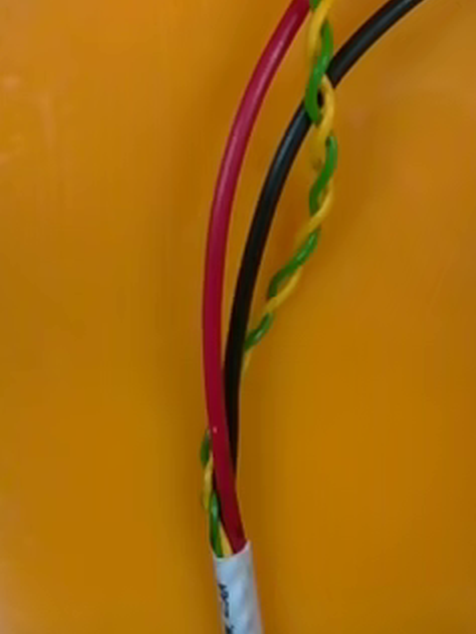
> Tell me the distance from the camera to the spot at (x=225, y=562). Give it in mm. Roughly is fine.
about 90 mm
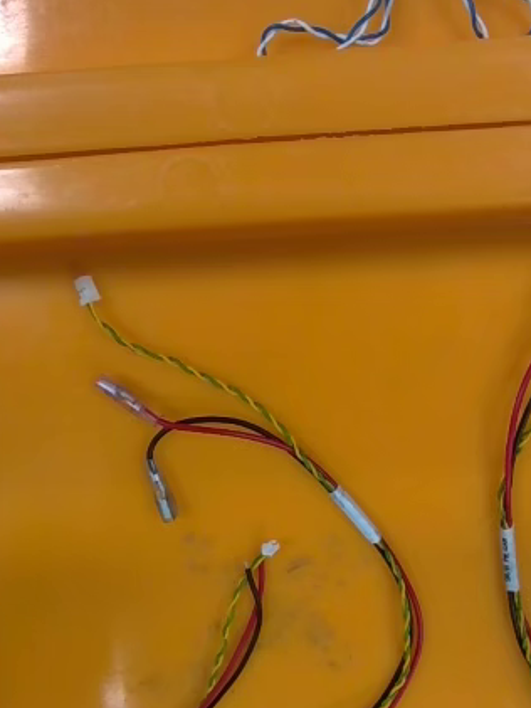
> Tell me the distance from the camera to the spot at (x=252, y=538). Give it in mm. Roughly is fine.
about 222 mm
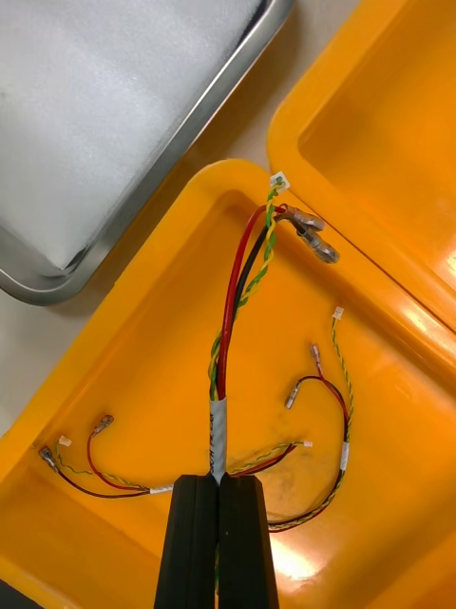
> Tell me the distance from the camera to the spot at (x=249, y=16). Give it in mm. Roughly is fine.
about 219 mm
